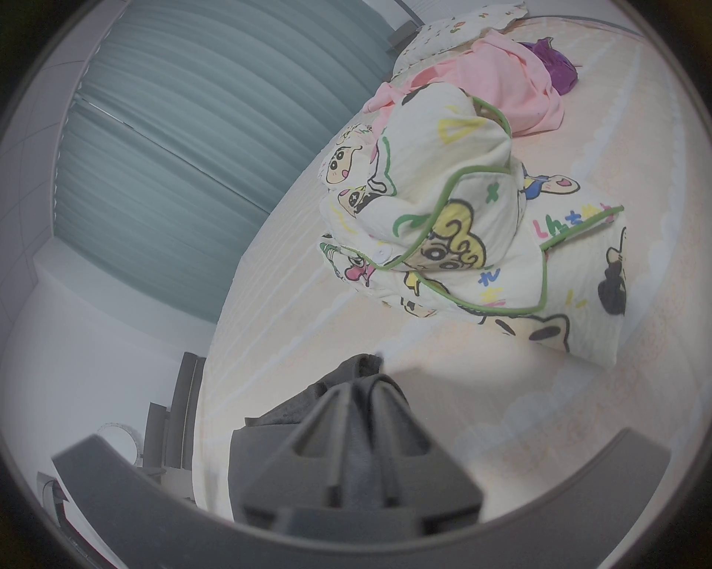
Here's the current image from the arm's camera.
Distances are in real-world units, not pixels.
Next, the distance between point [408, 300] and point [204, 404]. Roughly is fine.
~0.78 meters

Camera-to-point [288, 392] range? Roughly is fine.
Looks like 0.19 meters.

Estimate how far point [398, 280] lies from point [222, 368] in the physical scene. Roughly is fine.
Somewhere around 0.58 meters.

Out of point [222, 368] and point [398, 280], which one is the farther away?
The more distant is point [222, 368].

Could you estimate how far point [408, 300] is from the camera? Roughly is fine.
Depth: 0.12 meters.

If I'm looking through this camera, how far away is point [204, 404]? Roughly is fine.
0.49 meters or so.

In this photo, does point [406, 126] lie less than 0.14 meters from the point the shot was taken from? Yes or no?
yes

